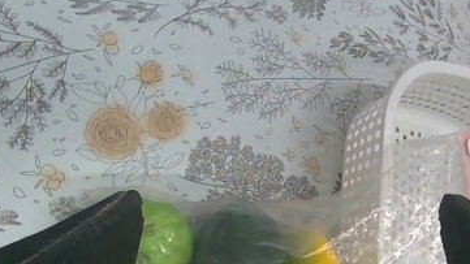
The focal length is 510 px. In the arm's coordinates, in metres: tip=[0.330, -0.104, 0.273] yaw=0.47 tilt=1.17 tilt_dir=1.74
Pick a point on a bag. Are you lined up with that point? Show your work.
Bag: at (292, 204)
Where the gripper would land, going straight down: (85, 227)
Offset right in the image: about 0.134 m
Offset up in the image: about 0.019 m
Image right, in the arm's axes = (cos(yaw), sin(yaw)) = (cos(0.47), sin(0.47)) = (0.892, 0.453)
Image up, in the arm's axes = (-sin(yaw), cos(yaw)) = (-0.453, 0.892)
Move = offset right * image right + offset up * image up = 0.134 * (0.892, 0.453) + 0.019 * (-0.453, 0.892) = (0.111, 0.078) m
Target = tip + move = (0.330, -0.104) + (0.111, 0.078) = (0.441, -0.026) m
Length of the move = sqrt(0.111^2 + 0.078^2) = 0.136 m
Lined up (within 0.02 m)? 0.136 >= 0.02, so no
